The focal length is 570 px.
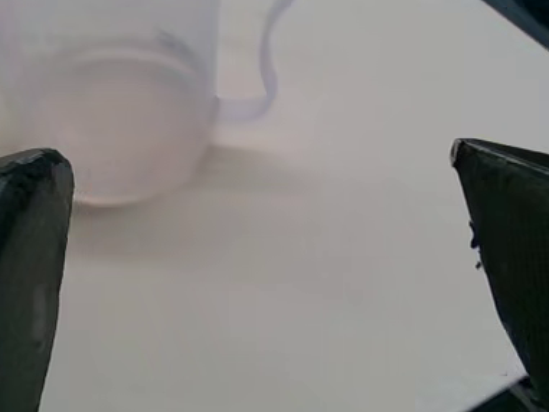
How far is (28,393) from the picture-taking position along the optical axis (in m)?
0.071

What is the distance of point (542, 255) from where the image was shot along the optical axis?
7.6 centimetres

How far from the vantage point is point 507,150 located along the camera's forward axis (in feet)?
0.294

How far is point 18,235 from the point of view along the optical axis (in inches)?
2.62

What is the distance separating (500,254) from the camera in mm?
88
